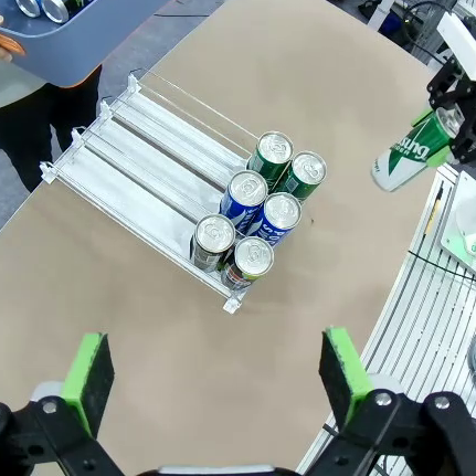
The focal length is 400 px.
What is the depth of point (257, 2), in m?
0.85
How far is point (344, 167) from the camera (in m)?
0.72
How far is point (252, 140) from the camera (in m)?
0.70
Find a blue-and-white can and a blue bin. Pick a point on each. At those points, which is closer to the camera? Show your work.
Blue-and-white can: at (245, 193), depth ≈ 50.8 cm
Blue bin: at (62, 53), depth ≈ 39.6 cm
Comparison: 39.6 < 50.8
Answer: blue bin
